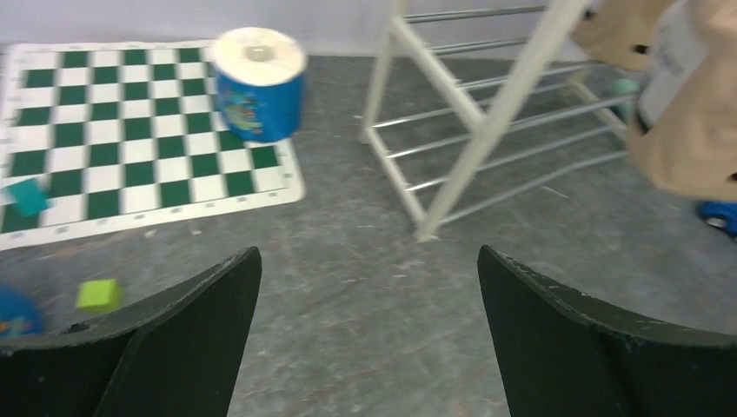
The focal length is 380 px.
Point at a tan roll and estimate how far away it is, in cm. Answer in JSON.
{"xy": [615, 29], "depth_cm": 40.0}
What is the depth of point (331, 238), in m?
0.455
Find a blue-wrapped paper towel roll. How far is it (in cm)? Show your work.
Position in the image: (259, 58)
Edge pixels: (259, 28), (259, 141)
Span in pixels = 141 - 28 = 113 px
Real span ≈ 14.1 cm
Distance = focal length · real span / span in pixels = 380 · 14.1 / 113 = 47.4 cm
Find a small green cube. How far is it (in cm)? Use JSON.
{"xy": [101, 291], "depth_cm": 34.9}
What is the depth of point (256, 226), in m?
0.444
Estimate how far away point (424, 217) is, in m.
0.451
